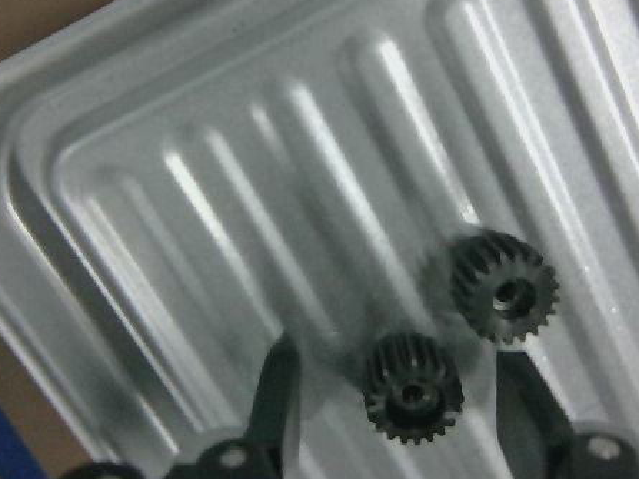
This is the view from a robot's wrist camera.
Edge to edge, how wide is the small black bearing gear at (412, 389)?
Answer: 0.022 metres
What's the z-distance of the small black bearing gear at (412, 389) from the camera?
Answer: 0.151 metres
